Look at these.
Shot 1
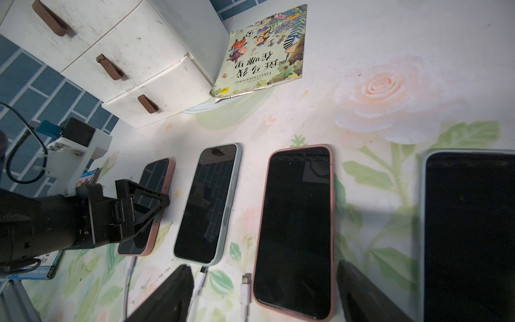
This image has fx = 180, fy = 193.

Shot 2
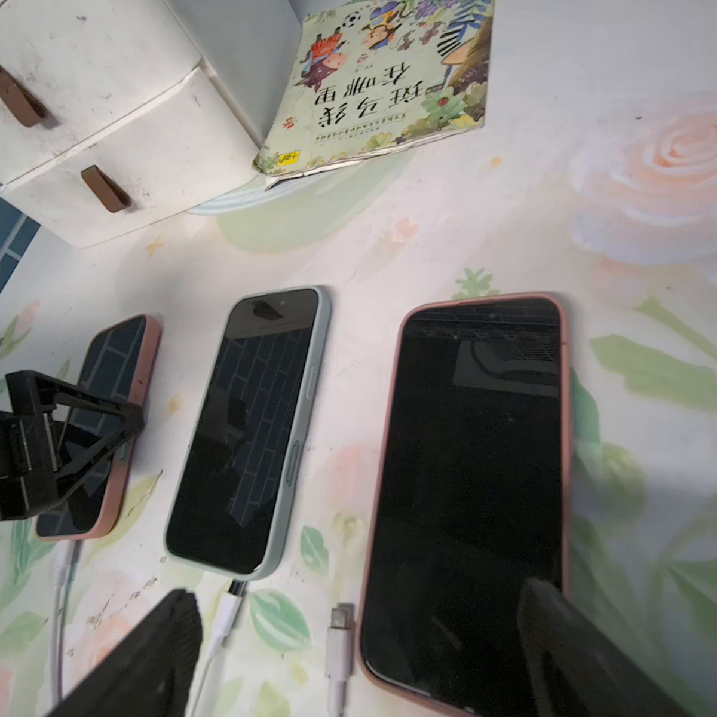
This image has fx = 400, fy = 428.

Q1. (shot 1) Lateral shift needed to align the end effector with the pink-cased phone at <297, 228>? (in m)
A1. 0.035 to the right

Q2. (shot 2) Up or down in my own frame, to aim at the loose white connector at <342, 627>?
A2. down

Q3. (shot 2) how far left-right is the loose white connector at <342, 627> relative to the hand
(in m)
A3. 0.004 to the left

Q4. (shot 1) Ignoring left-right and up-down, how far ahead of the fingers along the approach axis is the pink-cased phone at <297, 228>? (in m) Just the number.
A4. 0.070

